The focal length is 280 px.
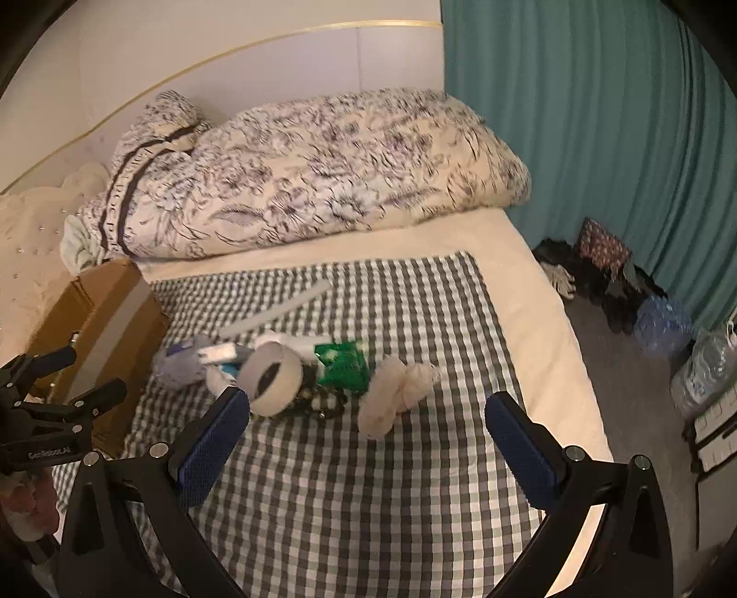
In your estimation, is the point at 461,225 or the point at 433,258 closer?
the point at 433,258

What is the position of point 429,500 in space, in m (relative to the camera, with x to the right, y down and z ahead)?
(0.058, 0.182, 0.222)

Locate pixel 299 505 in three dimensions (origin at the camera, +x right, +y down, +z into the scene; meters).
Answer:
(-0.069, 0.196, 0.228)

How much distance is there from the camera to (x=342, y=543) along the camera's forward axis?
0.196m

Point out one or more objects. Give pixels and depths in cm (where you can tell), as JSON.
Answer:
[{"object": "teal curtain", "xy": [599, 137]}, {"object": "plastic bottle", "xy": [702, 372]}, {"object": "tape roll", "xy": [273, 379], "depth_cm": 28.4}, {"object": "box", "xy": [106, 317]}]

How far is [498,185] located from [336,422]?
576mm

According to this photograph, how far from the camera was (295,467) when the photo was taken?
0.258 metres

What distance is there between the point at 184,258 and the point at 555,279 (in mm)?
1535

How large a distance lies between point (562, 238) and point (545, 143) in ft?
2.034

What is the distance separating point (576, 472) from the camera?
54 millimetres

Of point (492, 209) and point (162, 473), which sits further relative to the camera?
point (492, 209)

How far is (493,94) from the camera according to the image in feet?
2.835

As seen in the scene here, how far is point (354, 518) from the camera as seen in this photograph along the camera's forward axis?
21.5 cm

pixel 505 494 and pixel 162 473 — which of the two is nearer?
pixel 162 473

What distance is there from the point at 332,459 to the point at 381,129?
635 millimetres

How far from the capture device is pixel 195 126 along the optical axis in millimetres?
751

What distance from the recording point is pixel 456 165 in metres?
0.532

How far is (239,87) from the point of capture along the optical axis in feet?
2.815
